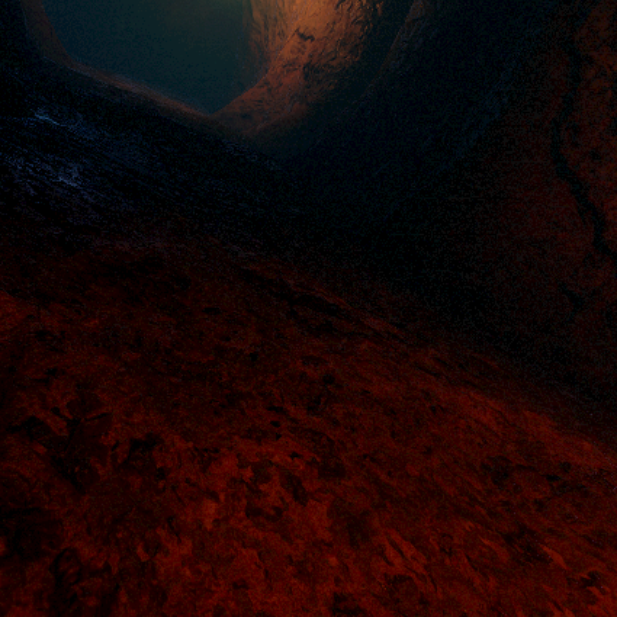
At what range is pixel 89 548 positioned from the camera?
0.87 m

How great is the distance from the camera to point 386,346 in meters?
2.29

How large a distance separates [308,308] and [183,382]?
99 centimetres

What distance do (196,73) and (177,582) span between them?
1602cm

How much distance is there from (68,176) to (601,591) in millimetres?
2816

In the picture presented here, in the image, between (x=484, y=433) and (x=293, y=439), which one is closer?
(x=293, y=439)

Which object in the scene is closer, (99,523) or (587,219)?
(99,523)

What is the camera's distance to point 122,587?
85 cm

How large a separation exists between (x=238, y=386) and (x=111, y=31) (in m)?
14.9

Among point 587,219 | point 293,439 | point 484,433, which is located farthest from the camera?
point 587,219

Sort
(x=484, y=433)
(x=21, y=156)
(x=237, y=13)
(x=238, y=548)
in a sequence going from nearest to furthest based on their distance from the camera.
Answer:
1. (x=238, y=548)
2. (x=484, y=433)
3. (x=21, y=156)
4. (x=237, y=13)

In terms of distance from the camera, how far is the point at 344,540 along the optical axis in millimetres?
1195

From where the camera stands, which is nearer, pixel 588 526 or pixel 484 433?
pixel 588 526

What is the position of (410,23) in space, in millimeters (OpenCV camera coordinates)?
(1426, -4069, 6509)

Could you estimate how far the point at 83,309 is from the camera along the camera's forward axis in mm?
1434

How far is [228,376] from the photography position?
155 centimetres

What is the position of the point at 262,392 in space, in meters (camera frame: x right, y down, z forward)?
(-0.16, 0.27, 1.55)

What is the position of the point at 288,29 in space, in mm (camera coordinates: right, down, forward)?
(-496, -6583, 10408)

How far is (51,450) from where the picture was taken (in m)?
0.97

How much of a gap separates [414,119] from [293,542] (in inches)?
233

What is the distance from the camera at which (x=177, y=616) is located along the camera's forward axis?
853mm

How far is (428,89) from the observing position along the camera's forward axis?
585 cm

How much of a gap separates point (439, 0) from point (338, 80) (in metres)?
2.09
